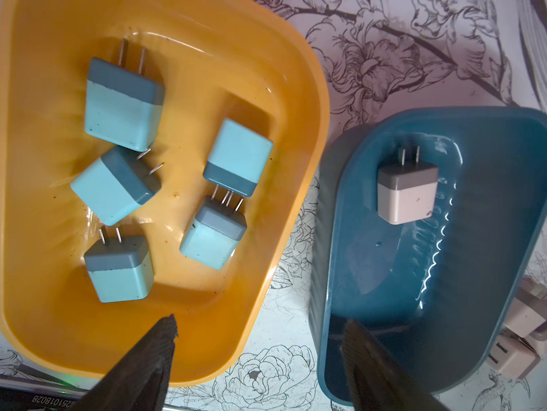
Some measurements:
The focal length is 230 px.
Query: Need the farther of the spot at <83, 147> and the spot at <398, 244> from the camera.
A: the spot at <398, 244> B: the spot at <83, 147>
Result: A: the spot at <398, 244>
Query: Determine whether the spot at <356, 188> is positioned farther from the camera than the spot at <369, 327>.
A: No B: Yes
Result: A: No
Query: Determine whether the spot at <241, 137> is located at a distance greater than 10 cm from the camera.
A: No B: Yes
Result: B: Yes
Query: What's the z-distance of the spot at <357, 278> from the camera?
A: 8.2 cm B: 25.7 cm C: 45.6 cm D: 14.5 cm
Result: B: 25.7 cm
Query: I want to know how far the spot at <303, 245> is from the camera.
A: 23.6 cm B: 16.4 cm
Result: A: 23.6 cm
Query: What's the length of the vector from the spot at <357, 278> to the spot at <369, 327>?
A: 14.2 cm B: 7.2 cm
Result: B: 7.2 cm
